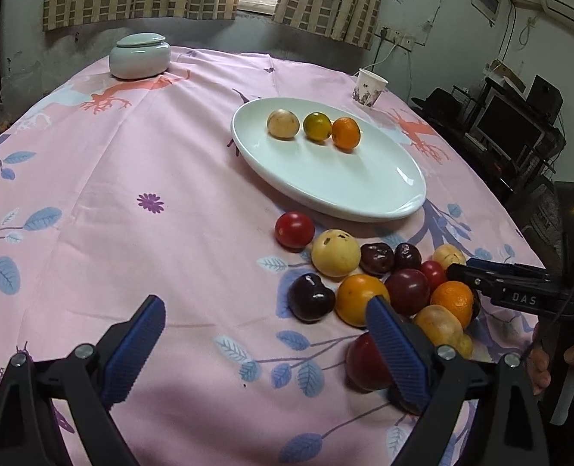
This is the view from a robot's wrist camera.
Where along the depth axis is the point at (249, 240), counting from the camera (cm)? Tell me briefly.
21.5 cm, roughly.
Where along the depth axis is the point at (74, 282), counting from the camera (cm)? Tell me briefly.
14.1 cm, roughly.
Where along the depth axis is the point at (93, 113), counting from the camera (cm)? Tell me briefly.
28.5 cm, roughly.
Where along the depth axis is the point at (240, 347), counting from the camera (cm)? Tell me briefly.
15.5 cm, roughly.
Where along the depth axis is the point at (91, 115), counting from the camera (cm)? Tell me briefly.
28.0 cm, roughly.
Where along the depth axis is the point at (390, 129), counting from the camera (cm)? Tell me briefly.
48.3 cm, roughly.
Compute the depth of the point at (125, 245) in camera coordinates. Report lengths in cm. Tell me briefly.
About 17.6 cm.
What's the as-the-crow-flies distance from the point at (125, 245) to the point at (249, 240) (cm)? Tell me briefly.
Around 10.1 cm.
